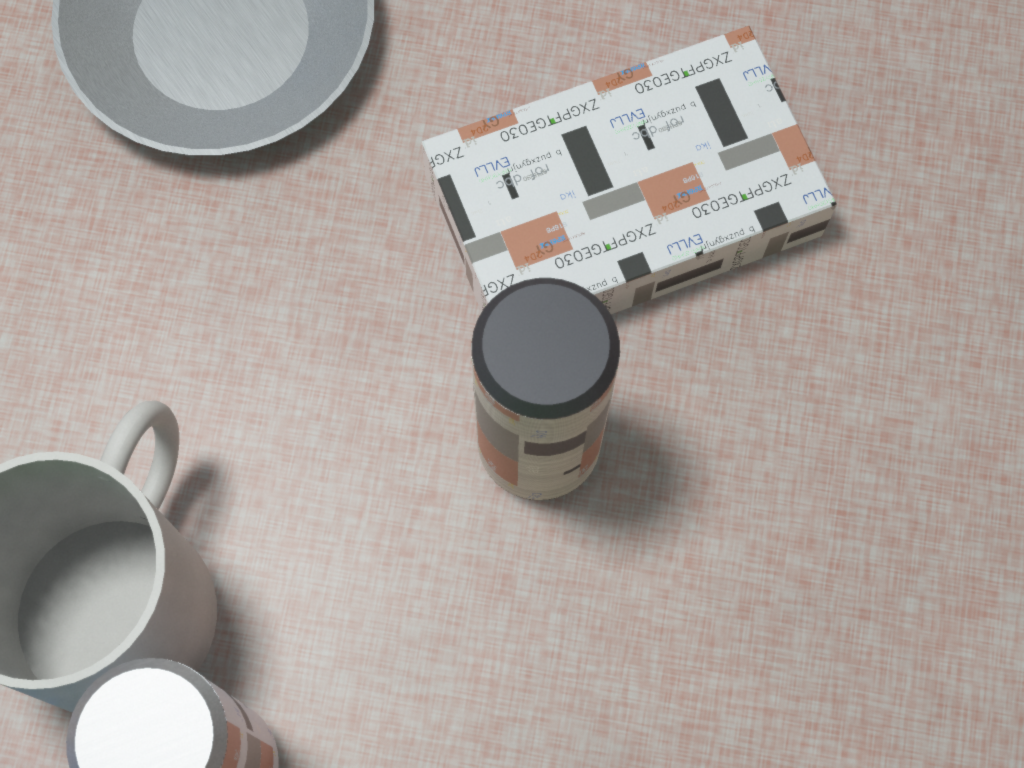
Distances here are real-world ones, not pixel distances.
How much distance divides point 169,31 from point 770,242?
0.968 feet

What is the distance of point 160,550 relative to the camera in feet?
1.876

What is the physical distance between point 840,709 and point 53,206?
0.410m

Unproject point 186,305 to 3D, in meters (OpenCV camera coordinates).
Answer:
(-0.144, -0.035, 0.714)

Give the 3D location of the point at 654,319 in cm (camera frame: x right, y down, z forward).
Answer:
(6.3, -2.9, 71.3)

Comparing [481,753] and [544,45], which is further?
[544,45]

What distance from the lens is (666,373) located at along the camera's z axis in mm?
705

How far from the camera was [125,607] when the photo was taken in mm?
670

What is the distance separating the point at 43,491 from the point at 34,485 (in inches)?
0.42

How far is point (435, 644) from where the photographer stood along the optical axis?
0.670 m

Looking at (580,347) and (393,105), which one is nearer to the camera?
(580,347)

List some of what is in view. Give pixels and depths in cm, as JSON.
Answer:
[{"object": "can", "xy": [543, 385], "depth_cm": 56.3}]

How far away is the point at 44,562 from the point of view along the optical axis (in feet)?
2.216

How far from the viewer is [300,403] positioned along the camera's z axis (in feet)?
2.299

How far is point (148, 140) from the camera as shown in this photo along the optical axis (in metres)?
0.711

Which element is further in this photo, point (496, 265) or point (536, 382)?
point (496, 265)

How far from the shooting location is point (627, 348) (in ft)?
2.325

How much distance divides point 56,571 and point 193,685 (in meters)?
0.167
